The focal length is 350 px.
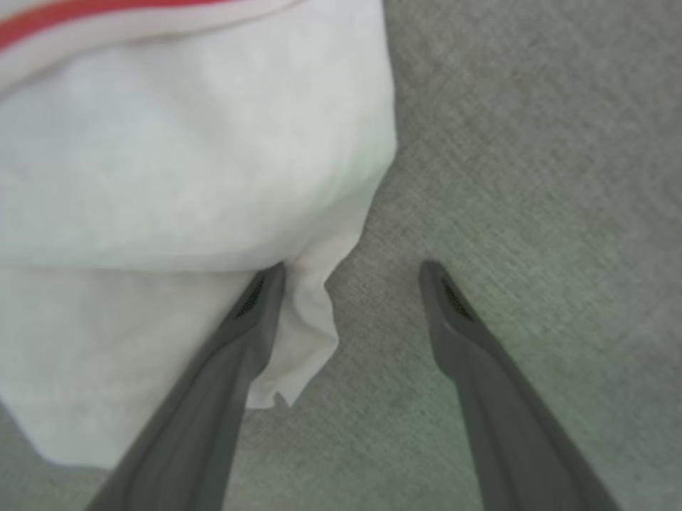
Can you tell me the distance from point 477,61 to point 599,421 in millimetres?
113

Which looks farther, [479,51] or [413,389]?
[413,389]

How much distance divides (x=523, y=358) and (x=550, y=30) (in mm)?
85

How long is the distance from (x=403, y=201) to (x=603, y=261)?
0.186 feet

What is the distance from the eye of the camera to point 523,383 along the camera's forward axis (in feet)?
0.226

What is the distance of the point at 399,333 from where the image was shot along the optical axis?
0.322ft

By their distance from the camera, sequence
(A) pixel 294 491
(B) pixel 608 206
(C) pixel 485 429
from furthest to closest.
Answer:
(A) pixel 294 491
(B) pixel 608 206
(C) pixel 485 429

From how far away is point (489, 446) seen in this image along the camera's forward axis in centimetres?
6.2

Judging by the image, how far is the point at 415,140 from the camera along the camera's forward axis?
8.3 centimetres

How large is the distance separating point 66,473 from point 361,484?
0.110 metres

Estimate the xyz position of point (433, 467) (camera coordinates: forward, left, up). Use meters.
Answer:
(0.112, -0.030, -0.070)

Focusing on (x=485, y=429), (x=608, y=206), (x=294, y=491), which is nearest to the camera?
(x=485, y=429)

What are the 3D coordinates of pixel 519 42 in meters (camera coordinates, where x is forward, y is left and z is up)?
(0.077, -0.041, 0.049)

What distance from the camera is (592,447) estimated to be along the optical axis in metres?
0.108

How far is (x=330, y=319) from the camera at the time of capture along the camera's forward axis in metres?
0.098

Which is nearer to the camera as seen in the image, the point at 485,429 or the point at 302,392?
the point at 485,429

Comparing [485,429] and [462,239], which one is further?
[462,239]

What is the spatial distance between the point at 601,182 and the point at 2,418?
207mm

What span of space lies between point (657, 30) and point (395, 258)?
82 millimetres

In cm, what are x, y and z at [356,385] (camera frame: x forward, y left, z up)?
(10.4, -0.5, -3.9)

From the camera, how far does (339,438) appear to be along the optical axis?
0.361ft

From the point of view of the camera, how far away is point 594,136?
0.268 feet

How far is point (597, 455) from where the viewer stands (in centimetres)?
10.9
